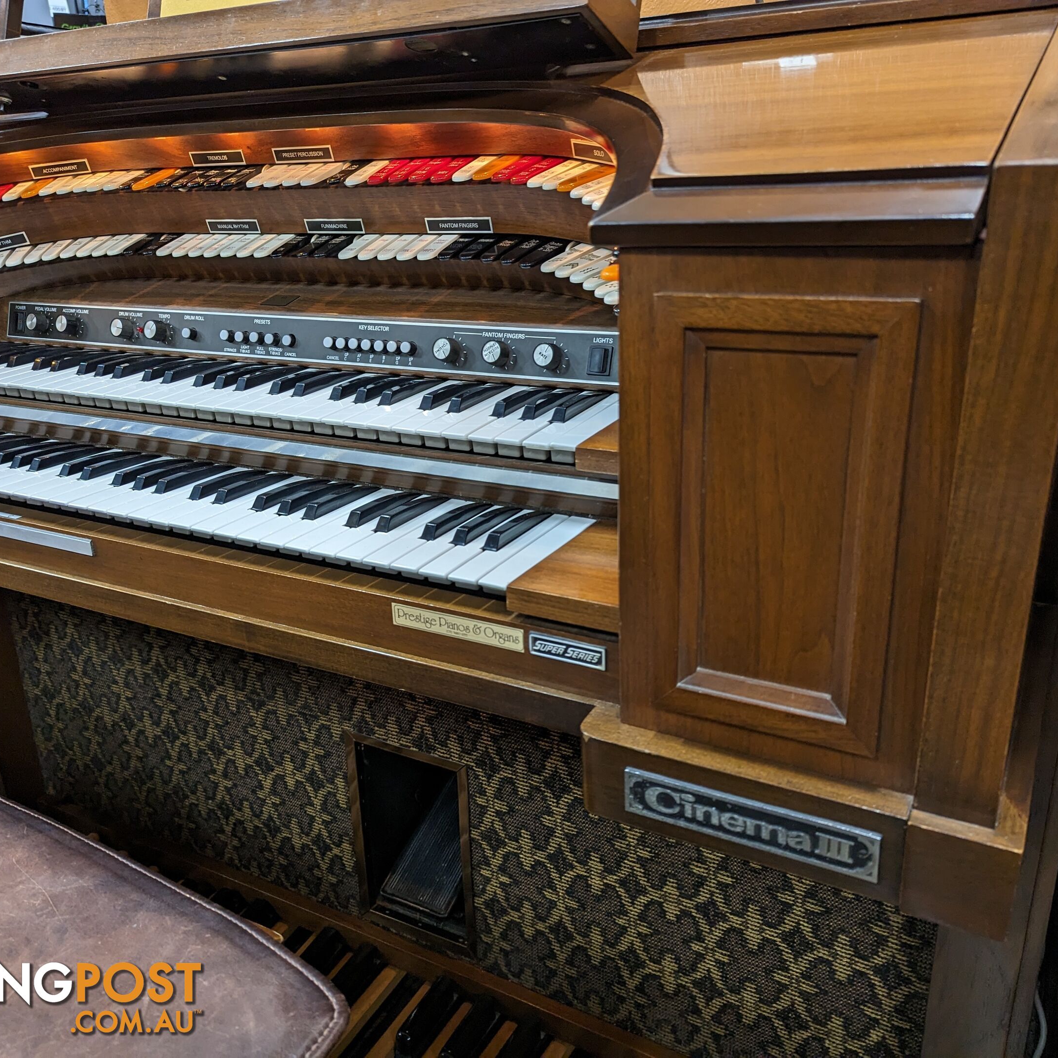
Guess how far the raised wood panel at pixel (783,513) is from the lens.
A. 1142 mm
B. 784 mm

B

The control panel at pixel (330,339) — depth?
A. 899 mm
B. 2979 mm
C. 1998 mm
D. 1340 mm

D

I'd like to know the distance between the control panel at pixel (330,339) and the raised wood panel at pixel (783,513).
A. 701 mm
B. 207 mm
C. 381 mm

A

